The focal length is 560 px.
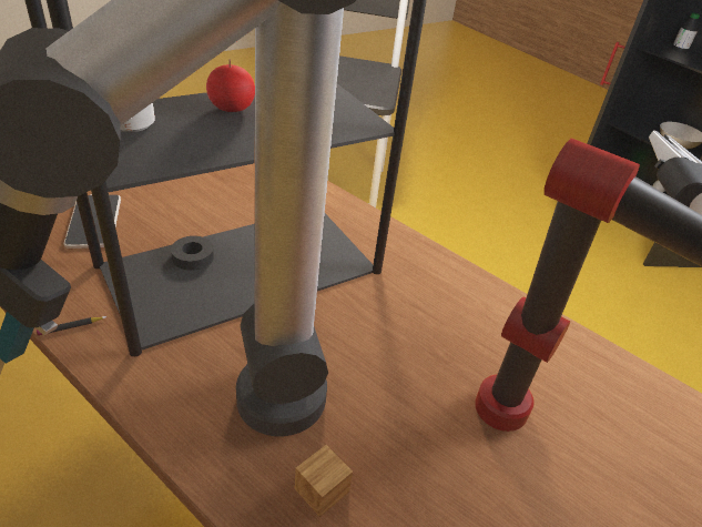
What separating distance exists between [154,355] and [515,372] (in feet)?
1.564

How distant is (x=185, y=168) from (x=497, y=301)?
53.7cm

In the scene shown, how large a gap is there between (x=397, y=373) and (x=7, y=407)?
1104 millimetres

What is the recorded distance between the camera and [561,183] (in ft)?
1.555

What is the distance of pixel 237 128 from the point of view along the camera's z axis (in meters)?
0.752

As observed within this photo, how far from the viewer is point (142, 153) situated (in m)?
0.679

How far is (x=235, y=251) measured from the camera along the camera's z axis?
3.134 ft

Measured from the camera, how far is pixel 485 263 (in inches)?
79.25

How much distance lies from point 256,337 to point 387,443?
0.216m

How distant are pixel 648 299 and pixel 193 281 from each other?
1.670 metres

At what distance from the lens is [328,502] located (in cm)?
61.8

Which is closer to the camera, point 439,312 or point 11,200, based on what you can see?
point 11,200

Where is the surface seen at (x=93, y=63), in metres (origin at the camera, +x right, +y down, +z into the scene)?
(-0.169, -0.132, 0.380)

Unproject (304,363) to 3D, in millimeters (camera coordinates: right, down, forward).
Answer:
(-52, 111, 631)

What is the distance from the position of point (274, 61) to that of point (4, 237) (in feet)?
0.818

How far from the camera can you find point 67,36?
1.279 feet

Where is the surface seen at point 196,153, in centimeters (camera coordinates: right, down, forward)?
(-18.6, -13.3, 69.1)

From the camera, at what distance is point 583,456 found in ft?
2.333

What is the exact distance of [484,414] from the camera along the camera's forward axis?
0.730m
